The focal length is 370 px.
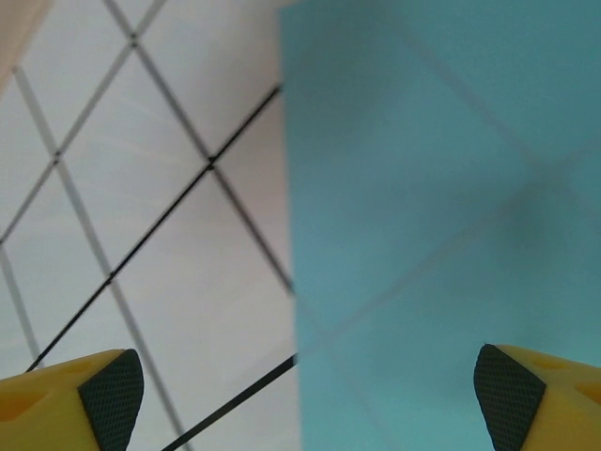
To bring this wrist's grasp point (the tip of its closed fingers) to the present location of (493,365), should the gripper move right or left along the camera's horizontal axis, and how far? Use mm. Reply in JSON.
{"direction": "right", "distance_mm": 43}

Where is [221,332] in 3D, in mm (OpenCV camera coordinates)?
(-38, 49, 178)

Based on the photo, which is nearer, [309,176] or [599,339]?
[599,339]

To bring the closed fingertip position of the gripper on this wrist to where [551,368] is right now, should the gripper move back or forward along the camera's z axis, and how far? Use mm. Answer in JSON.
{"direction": "back", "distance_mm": 19}

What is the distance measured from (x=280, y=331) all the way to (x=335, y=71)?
113 millimetres

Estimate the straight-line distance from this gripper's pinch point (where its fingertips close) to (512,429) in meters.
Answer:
0.05

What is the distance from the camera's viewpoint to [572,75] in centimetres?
11.4

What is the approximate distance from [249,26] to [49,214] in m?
0.19

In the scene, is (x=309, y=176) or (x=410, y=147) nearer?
(x=410, y=147)

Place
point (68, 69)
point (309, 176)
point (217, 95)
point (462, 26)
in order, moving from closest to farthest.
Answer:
point (462, 26)
point (309, 176)
point (217, 95)
point (68, 69)

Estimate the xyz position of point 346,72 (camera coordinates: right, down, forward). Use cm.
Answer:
(1.9, -6.4, 15.1)

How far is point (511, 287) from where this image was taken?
4.74 inches

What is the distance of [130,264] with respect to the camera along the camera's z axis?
0.21m

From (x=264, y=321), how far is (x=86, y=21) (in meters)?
0.23

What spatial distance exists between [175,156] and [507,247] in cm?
16.0

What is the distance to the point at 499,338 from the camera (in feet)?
0.40

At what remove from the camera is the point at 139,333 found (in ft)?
0.68

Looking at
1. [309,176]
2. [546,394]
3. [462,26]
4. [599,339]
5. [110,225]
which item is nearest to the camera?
[546,394]

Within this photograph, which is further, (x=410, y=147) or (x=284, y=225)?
(x=284, y=225)

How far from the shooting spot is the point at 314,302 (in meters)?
0.15

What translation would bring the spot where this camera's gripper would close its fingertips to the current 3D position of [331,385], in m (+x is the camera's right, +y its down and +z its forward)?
(0.011, 0.029, 0.057)

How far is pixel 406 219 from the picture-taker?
5.42 inches

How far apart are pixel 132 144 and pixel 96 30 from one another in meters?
0.09

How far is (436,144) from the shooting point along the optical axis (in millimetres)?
133

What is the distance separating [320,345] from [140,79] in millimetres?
177

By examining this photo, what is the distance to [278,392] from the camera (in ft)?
0.53

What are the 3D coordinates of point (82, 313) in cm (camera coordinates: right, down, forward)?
(-13.9, 5.3, 23.5)
